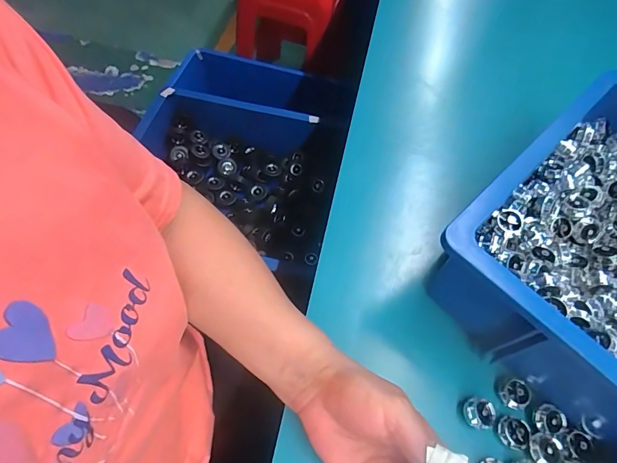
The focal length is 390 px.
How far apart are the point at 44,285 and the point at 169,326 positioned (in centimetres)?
9.6

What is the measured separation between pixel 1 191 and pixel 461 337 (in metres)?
0.365

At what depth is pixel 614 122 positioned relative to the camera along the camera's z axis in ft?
1.416

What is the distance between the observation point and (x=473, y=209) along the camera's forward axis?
303mm

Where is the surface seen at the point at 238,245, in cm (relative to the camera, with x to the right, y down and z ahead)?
(-6.1, 1.2, 34.5)

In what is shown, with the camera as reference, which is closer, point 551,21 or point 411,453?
point 411,453

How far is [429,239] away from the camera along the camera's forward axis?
16.20 inches

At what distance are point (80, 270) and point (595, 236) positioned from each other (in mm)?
419

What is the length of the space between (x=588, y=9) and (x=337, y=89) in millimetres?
665

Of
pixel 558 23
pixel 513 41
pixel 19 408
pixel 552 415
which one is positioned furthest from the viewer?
pixel 513 41

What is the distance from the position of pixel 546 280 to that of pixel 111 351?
0.302 meters

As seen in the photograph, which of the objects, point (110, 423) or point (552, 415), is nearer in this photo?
point (110, 423)

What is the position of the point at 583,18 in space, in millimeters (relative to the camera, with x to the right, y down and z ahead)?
(679, -524, 973)

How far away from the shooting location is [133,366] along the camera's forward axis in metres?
0.237

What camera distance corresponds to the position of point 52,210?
19.5cm

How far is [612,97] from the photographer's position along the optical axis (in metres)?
0.420

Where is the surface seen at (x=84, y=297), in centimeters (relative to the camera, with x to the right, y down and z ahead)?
(-11.7, 3.4, 20.6)

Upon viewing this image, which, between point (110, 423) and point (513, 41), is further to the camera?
point (513, 41)

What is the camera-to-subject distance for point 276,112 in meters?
0.714

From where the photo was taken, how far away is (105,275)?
0.725ft

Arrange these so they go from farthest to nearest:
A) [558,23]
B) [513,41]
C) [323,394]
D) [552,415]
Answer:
[513,41] → [558,23] → [552,415] → [323,394]

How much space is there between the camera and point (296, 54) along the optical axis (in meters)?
1.647

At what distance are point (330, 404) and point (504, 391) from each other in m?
0.165
